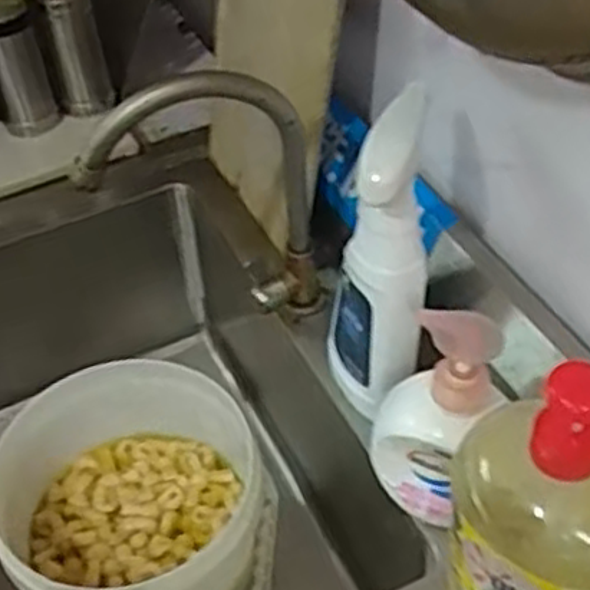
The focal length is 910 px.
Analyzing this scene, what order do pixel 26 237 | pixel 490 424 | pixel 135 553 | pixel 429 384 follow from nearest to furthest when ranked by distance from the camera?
pixel 490 424
pixel 429 384
pixel 135 553
pixel 26 237

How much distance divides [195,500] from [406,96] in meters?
0.474

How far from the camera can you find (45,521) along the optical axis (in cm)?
91.2

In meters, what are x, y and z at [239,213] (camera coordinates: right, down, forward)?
(-0.076, -0.111, 1.229)

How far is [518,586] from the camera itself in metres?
0.509

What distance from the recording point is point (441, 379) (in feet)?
2.072

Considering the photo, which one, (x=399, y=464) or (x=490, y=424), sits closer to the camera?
(x=490, y=424)

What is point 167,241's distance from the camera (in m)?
1.237

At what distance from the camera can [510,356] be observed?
68.2 centimetres

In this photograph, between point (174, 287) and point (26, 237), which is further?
point (174, 287)

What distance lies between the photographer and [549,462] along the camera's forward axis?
1.527ft

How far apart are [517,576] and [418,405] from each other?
0.586 feet

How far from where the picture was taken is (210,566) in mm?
749

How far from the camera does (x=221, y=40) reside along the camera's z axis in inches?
45.64

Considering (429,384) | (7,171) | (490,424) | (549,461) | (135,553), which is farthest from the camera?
(7,171)

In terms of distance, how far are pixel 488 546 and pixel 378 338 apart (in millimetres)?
236

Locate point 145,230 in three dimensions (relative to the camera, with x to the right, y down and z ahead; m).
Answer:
(-0.201, -0.087, 1.211)

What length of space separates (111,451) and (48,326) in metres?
0.344

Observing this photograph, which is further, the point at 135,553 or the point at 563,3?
the point at 135,553

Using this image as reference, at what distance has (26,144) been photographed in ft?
4.406

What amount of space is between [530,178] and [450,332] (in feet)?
0.485

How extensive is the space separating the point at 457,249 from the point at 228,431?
1.236 ft

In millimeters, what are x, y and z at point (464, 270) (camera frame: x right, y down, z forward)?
(139, -20, 752)
